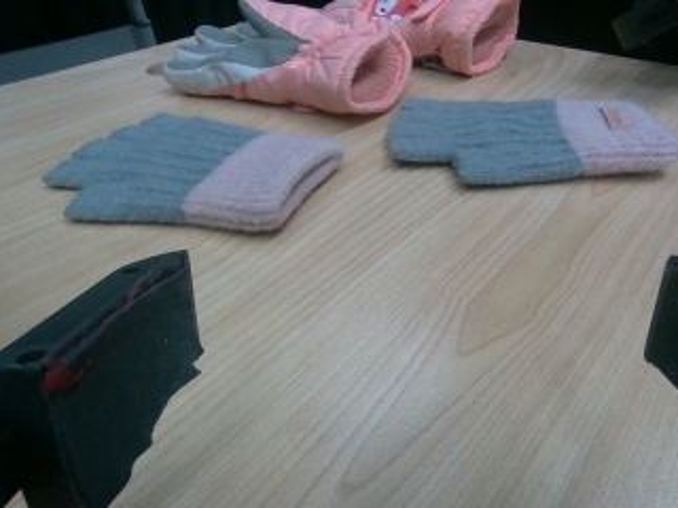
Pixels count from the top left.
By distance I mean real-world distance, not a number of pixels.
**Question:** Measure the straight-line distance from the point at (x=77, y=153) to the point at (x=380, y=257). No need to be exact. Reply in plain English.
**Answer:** Around 8 inches, point to point.

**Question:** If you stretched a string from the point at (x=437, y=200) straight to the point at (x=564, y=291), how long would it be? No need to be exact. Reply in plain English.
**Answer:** Somewhere around 3 inches.

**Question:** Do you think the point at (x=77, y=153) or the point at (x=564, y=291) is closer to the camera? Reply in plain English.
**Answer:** The point at (x=564, y=291) sits closer.

